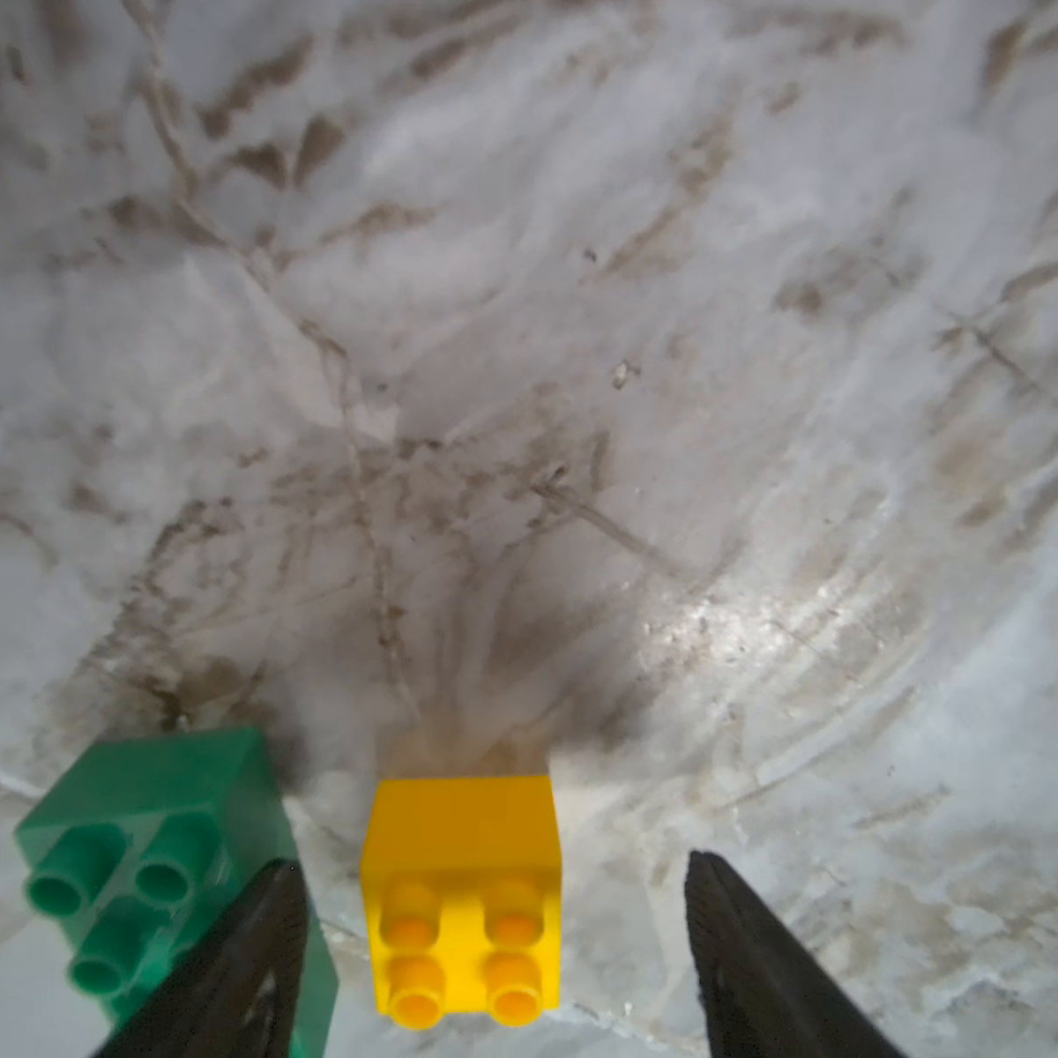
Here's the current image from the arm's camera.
the small yellow brick at (x=462, y=839) depth from viewpoint (inches) ... 4
sensor-to-green brick at (x=156, y=828) distance (inches) ... 3
